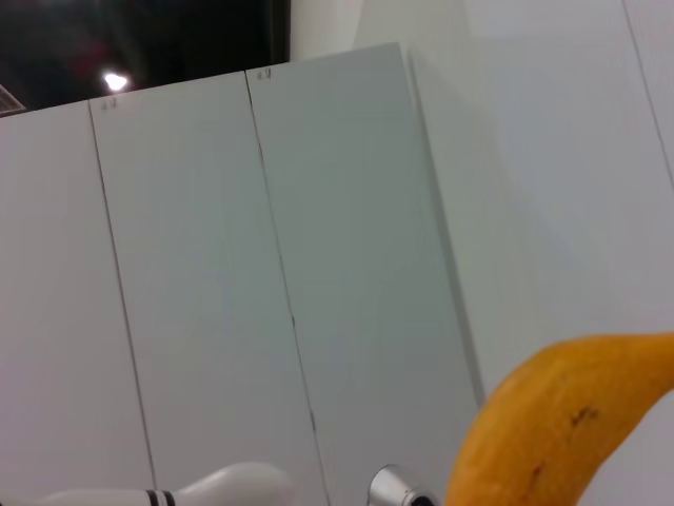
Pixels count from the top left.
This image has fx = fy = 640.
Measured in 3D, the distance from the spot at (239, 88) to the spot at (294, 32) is 2.18 m.
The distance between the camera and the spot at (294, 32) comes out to 3.49 m.
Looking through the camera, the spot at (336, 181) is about 1.45 m away.
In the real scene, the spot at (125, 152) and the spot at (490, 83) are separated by 0.87 m, point to point.
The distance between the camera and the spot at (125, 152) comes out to 1.47 m.
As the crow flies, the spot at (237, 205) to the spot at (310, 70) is 0.35 m.
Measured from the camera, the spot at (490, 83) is 0.98 m away.
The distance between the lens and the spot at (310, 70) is 1.47 m.
